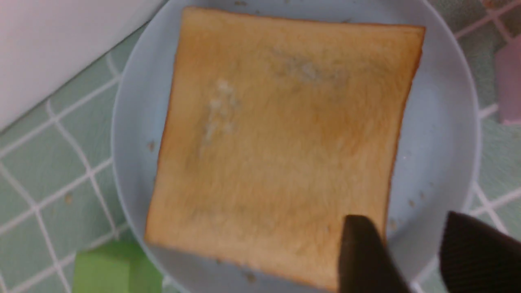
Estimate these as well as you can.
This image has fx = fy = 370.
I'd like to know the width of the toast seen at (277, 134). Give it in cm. 11.0 cm.
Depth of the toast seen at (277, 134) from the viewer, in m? 0.168 m.
